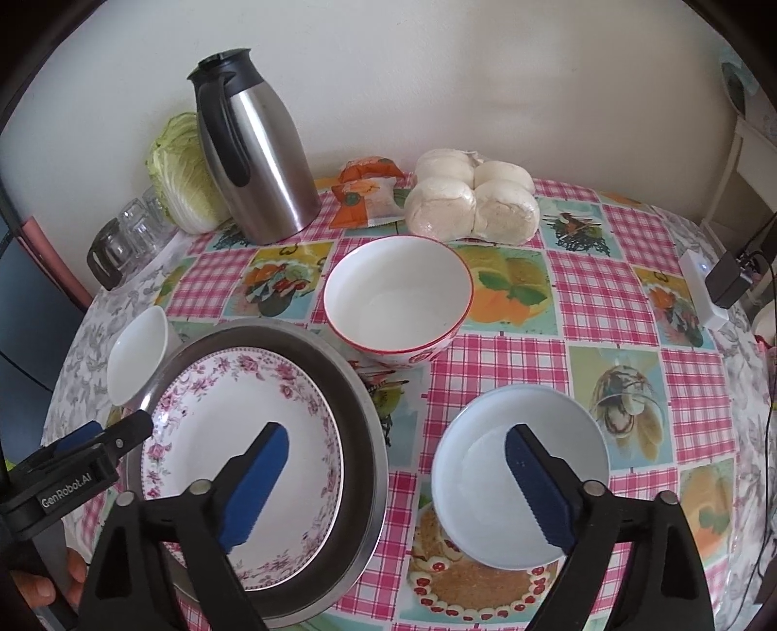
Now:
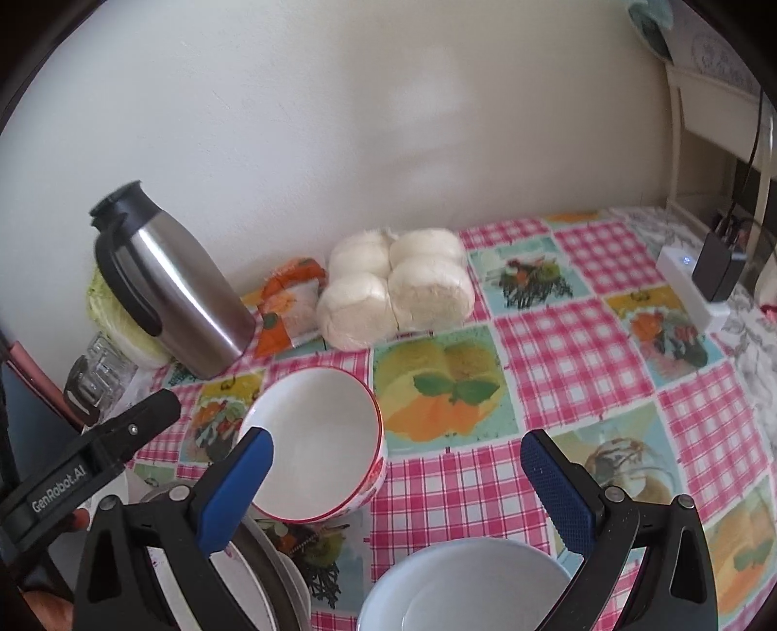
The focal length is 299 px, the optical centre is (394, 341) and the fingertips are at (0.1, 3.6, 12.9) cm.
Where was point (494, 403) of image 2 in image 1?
[542, 308]
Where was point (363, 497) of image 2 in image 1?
[438, 349]
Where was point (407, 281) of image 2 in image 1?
[495, 195]
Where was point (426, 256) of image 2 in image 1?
[509, 182]
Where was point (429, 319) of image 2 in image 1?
[499, 231]
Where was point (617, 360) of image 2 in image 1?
[636, 311]
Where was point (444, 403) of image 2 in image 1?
[503, 297]
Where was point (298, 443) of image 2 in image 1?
[375, 297]
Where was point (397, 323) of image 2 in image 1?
[473, 227]
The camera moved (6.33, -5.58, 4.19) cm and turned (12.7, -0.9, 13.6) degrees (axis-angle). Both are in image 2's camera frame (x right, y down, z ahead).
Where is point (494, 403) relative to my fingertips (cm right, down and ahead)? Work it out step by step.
Same point in image 1: (542, 308)
Lens distortion: too large to triangulate
Depth by eye ≈ 22.4 cm
Right of the camera ≈ 8.0 cm
Down from the camera ≈ 4.9 cm
From the fingertips = (right, down, depth) - fingertips = (8.0, 4.9, 22.4) - (0.1, 3.6, 12.9) = (7.9, 1.3, 9.5) cm
Would closing now pinch that exact spot? no
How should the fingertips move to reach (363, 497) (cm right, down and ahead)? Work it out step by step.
Same point in image 1: (438, 349)
Lens distortion: too large to triangulate
Depth by eye ≈ 16.3 cm
Right of the camera ≈ -1.9 cm
Down from the camera ≈ 9.4 cm
From the fingertips = (right, down, depth) - fingertips = (-1.9, 9.4, 16.3) - (0.1, 3.6, 12.9) = (-2.0, 5.8, 3.4) cm
Would closing now pinch that exact spot? no
